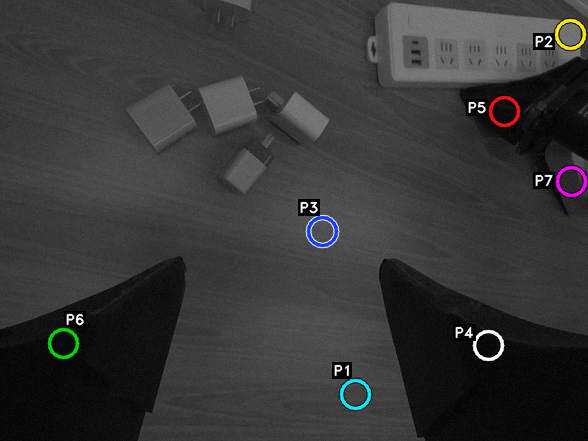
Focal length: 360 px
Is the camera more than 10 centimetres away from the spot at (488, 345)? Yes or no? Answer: no
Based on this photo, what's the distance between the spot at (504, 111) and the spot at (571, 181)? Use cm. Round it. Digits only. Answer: 17
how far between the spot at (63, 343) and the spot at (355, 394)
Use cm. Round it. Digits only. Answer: 40
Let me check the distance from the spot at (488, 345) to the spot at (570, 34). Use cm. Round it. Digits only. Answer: 57
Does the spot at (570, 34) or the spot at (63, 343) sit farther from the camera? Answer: spot at (570, 34)
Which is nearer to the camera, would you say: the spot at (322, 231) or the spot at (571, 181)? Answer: spot at (322, 231)
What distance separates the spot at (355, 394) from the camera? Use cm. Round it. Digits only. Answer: 42
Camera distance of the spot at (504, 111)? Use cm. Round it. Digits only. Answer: 40
